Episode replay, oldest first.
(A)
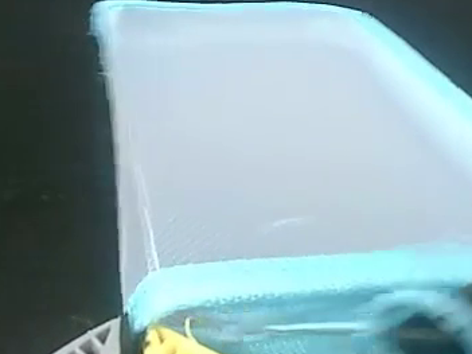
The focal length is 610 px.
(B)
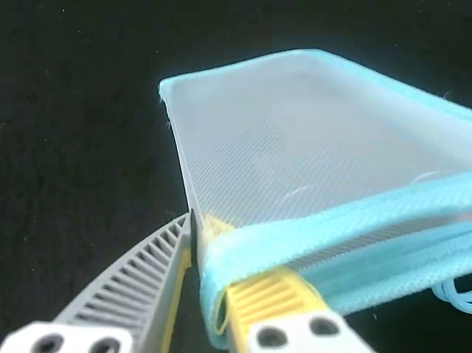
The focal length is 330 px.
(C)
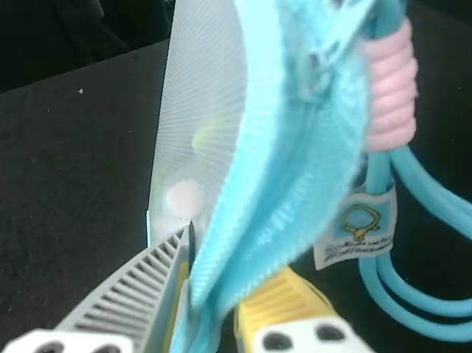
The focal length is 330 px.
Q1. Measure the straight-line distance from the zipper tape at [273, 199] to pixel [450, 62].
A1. Around 0.37 m.

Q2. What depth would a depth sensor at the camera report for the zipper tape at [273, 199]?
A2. Around 0.09 m.

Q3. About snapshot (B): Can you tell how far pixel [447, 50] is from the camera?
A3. Around 0.29 m.

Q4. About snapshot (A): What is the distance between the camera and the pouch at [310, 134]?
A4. Around 0.27 m.

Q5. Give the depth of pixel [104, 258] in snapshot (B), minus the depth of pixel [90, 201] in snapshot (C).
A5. -0.08 m.

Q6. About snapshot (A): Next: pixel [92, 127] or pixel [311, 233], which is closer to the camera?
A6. Pixel [311, 233].

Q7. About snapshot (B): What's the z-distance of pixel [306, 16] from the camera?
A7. Around 0.32 m.

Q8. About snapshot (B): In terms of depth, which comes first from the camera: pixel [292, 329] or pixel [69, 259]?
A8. Pixel [292, 329].

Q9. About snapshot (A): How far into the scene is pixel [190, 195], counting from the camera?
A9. Around 0.24 m.

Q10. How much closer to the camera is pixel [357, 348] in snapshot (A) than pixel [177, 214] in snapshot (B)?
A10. 0.10 m.

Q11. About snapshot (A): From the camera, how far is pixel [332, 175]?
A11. Around 0.25 m.

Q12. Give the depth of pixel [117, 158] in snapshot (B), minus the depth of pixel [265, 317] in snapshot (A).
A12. 0.13 m.

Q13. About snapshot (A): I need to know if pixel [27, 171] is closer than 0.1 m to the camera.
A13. No.

